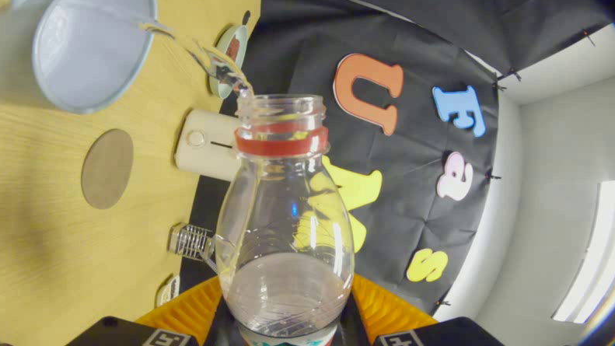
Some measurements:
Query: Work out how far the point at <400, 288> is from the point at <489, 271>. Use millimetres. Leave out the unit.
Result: 1448
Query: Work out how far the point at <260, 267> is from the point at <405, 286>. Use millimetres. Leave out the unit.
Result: 1349
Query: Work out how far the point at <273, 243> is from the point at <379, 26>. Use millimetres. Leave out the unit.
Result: 1198
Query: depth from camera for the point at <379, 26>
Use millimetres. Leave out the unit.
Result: 930
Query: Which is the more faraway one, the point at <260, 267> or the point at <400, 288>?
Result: point at <400, 288>
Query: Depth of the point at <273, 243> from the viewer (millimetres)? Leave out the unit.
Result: 87
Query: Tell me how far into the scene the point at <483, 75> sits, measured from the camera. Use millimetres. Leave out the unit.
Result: 1252
